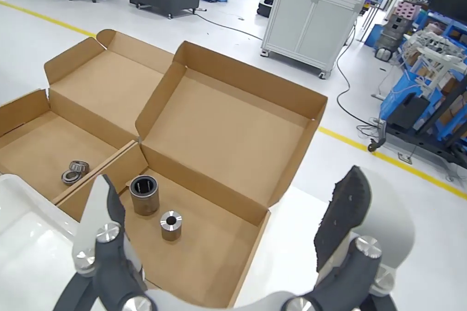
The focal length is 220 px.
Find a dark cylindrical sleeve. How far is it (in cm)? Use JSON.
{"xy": [145, 195], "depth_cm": 38.8}
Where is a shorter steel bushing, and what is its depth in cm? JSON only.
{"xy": [171, 224], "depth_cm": 40.2}
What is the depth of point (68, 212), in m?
0.366
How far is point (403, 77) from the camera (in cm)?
202.0
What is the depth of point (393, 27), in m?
3.468
